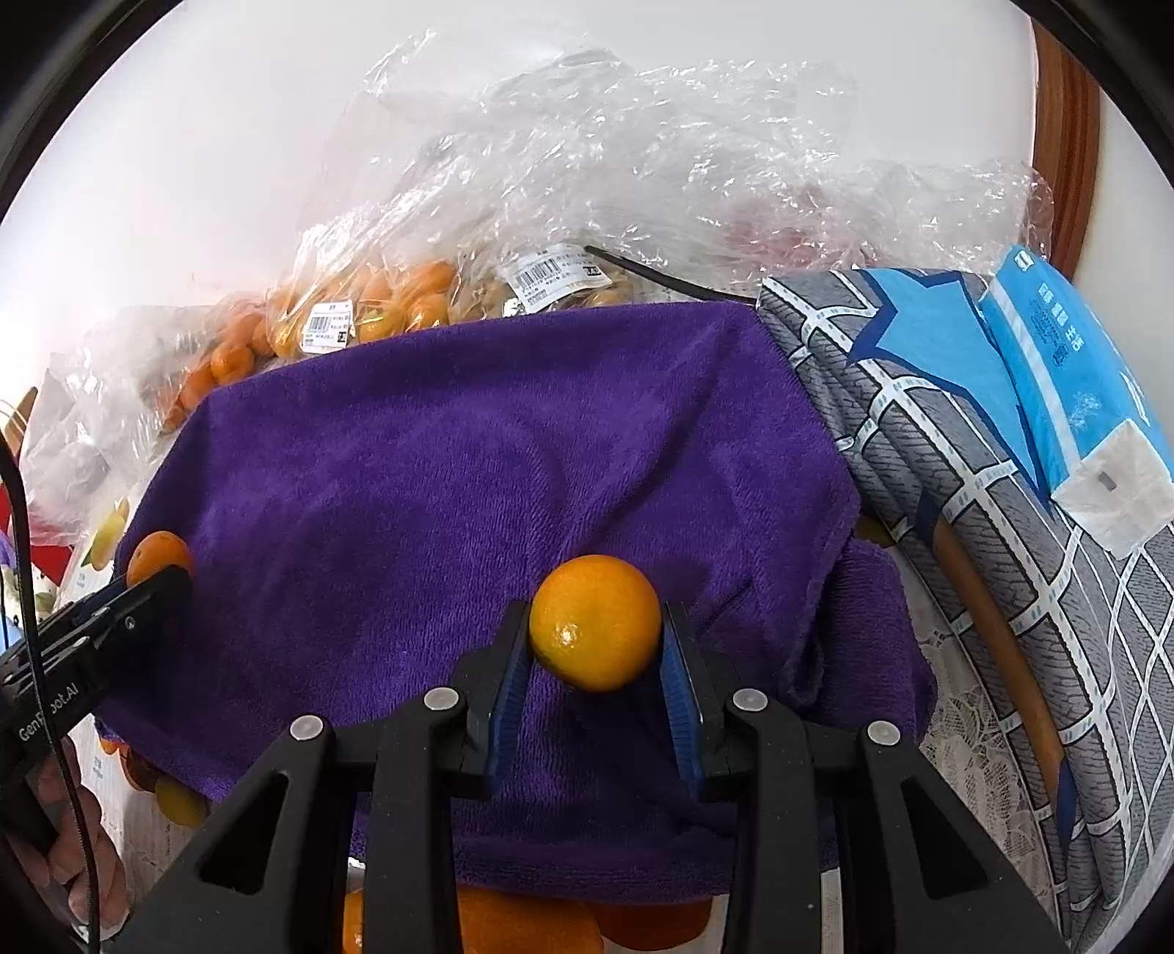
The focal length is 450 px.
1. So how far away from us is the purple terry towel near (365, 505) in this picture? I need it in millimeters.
Around 176 millimeters.
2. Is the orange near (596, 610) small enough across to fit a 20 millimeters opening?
no
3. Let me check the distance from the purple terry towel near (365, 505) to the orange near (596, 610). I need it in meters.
Close to 0.126 meters.
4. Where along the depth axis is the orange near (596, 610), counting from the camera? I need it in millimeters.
Maybe 100 millimeters.
